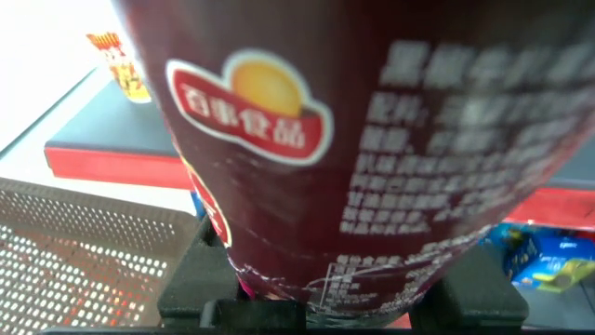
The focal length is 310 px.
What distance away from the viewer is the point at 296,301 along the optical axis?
68 mm

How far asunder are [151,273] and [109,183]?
0.12 meters

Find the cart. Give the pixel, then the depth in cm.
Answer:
(74,251), 39.8 cm

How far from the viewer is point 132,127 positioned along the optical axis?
0.37m

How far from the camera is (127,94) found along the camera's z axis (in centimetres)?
40.4

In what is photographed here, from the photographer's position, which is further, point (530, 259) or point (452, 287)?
point (530, 259)

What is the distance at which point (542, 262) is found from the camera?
53.7 cm

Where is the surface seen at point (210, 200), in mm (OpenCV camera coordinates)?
(-15, 5, 54)

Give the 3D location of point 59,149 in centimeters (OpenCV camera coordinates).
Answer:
(-27.6, -2.3, 35.9)

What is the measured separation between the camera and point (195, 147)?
45 mm

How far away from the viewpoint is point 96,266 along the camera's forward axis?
38.4 centimetres

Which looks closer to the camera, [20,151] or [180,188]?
[180,188]

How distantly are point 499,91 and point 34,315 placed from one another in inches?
19.05

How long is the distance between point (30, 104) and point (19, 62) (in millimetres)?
198

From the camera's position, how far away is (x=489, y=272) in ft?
0.24

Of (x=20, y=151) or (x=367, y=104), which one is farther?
(x=20, y=151)

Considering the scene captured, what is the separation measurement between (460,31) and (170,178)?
1.171 ft

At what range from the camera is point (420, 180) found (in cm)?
3.9
